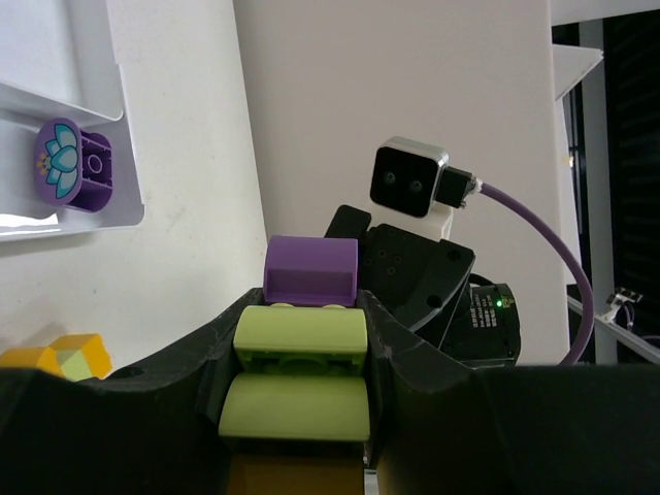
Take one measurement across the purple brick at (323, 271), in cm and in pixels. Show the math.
True size ≈ 3.3 cm
Edges: (264, 269), (357, 273)
Apparent size = √((357 − 264)² + (273 − 269)²) = 93 px
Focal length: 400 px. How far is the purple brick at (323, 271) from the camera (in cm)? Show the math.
Distance = focal length × true size ÷ apparent size = 400 × 3.3 ÷ 93 = 14.2 cm
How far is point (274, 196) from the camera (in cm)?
79.5
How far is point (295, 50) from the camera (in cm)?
75.1
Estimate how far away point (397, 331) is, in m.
0.101
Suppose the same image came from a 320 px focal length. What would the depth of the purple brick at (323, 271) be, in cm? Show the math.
Distance = focal length × true size ÷ apparent size = 320 × 3.3 ÷ 93 = 11.4 cm
